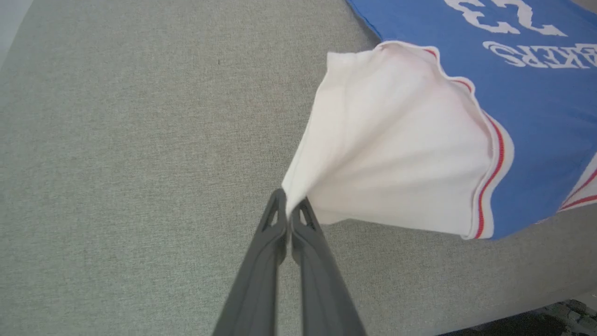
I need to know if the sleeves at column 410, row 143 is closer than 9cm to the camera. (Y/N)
N
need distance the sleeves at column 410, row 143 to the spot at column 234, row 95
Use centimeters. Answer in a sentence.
That's roughly 15.0cm.
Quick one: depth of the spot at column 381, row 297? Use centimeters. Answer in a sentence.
The camera is 17.2cm from the spot at column 381, row 297.
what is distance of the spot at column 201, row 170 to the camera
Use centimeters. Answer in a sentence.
I'd estimate 18.3cm.
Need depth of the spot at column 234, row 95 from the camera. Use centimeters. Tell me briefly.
Roughly 20.2cm.
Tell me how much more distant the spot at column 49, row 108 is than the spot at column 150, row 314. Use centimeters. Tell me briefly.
4.1cm farther.
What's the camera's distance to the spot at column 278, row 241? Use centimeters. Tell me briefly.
7.7cm.
